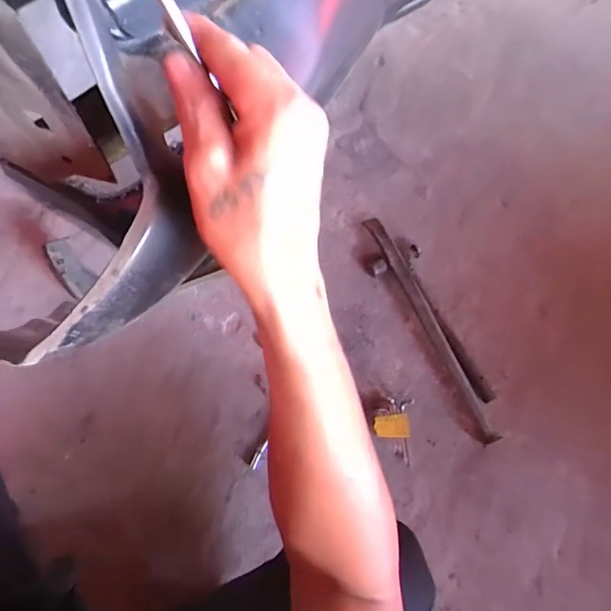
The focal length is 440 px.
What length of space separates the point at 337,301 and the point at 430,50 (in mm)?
734

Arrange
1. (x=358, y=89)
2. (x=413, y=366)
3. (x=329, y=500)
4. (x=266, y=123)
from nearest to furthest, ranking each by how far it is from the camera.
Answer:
(x=266, y=123) < (x=329, y=500) < (x=413, y=366) < (x=358, y=89)

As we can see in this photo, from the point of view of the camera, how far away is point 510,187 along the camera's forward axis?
101.9 centimetres

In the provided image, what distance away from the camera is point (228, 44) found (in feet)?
0.690

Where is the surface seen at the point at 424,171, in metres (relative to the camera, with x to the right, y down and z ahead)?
(0.286, -0.323, 1.073)

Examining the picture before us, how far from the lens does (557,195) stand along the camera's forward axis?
0.949m

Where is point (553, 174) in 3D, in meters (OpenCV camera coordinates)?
(0.540, -0.286, 0.969)

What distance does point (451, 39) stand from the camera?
1.146 m

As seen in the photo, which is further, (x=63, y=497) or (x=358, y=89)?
(x=358, y=89)

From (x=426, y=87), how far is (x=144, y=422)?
1.053 meters

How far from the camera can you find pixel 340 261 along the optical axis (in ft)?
3.108

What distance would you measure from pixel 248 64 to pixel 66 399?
826 mm

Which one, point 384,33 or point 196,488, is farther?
point 384,33

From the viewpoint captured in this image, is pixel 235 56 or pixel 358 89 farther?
pixel 358 89

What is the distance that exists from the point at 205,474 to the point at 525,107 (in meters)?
1.047

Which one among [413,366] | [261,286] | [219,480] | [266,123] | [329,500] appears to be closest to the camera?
[266,123]

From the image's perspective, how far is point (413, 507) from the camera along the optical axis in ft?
2.690

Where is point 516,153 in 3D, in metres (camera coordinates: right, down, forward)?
(0.491, -0.355, 1.036)

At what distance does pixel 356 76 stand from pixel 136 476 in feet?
3.428

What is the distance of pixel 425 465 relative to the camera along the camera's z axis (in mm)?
834

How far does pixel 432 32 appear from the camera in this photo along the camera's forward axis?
3.806 feet

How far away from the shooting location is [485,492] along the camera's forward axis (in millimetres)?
787

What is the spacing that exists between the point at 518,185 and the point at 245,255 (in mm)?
973
